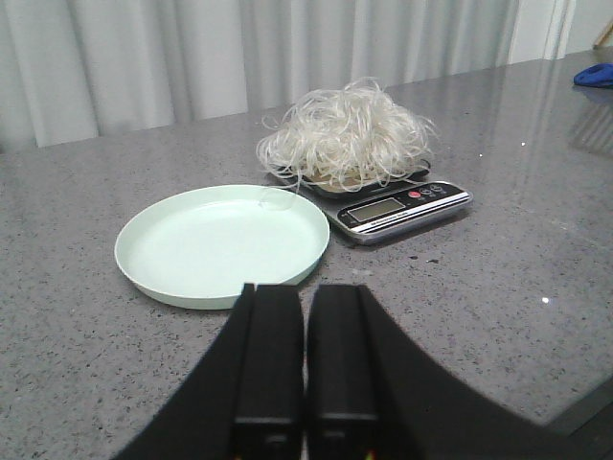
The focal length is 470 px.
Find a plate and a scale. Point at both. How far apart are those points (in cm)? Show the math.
Plate: at (190, 251), depth: about 41.8 cm
Scale: at (377, 213), depth: about 43.8 cm
Difference across the image: about 17.3 cm
Depth difference = 43.8 - 41.8 = 2.0 cm
Straight-line distance = sqrt(difference across the image^2 + depth difference^2) = sqrt(17.3^2 + 2.0^2) = 17.4 cm
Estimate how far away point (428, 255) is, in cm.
41.5
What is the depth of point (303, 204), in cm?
46.0
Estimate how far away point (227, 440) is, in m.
0.063
